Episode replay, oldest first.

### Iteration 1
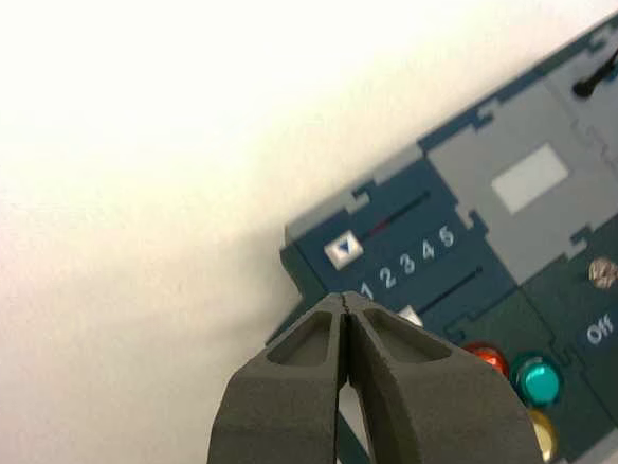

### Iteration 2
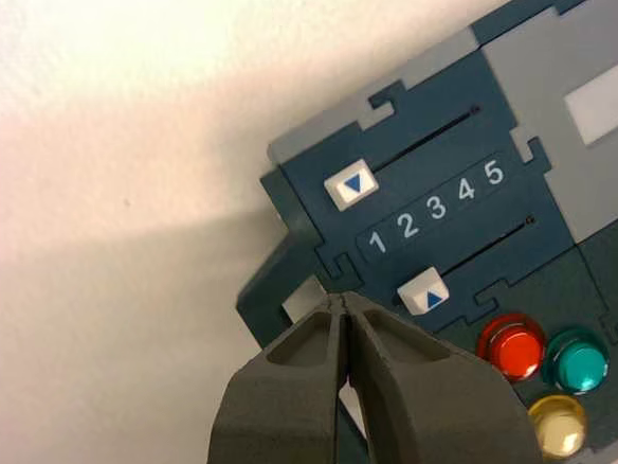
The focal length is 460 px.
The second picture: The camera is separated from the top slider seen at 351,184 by 18.6 cm.

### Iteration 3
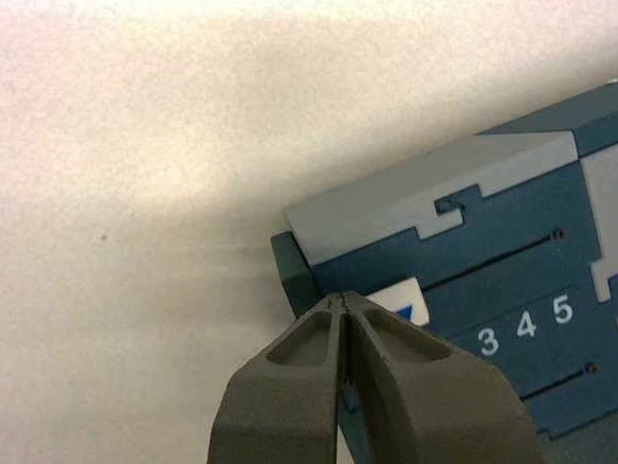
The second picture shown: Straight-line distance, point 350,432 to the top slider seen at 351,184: 11.2 cm.

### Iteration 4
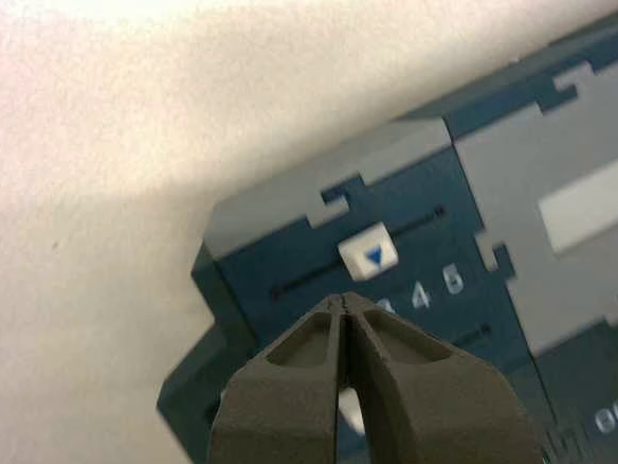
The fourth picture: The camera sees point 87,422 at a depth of 26.5 cm.
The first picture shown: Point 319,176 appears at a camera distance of 37.3 cm.
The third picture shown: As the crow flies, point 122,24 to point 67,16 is 2.4 cm.
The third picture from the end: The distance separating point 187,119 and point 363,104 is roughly 12.2 cm.
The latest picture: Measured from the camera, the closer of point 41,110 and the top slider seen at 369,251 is the top slider seen at 369,251.
